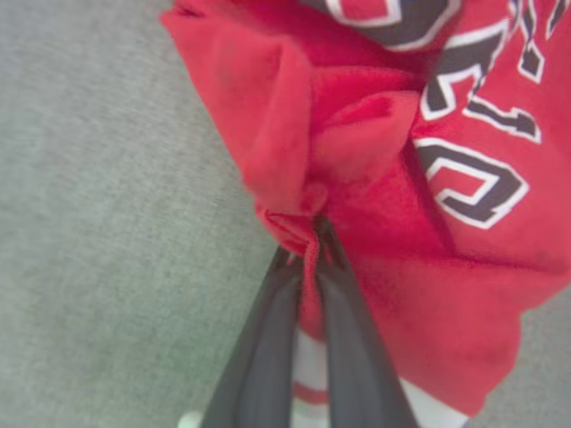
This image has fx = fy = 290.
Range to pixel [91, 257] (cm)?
~11.8 centimeters

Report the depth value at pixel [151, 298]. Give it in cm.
~11.6 centimeters

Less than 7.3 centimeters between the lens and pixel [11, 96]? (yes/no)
No

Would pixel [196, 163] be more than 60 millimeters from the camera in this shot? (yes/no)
Yes

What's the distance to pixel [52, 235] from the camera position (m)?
~0.120 meters

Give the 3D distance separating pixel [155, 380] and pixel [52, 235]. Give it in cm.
~6.8 centimeters

